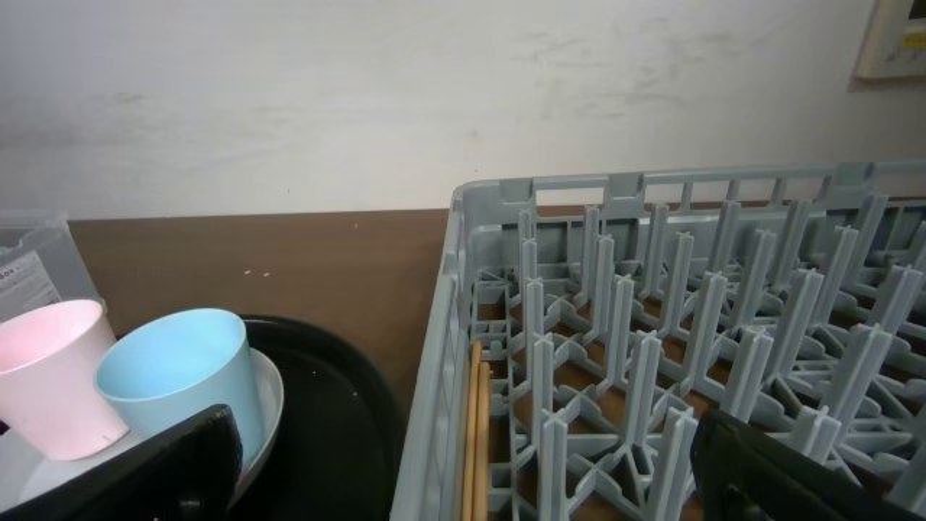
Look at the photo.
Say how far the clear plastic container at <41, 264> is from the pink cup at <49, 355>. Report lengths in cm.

Around 19.7 centimeters, point to point.

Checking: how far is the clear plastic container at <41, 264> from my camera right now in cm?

The clear plastic container at <41, 264> sits about 39.8 centimeters away.

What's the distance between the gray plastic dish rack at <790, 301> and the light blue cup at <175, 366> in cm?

It comes to 37.6 centimeters.

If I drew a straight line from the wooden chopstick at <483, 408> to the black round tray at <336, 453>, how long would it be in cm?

approx 9.8 centimeters

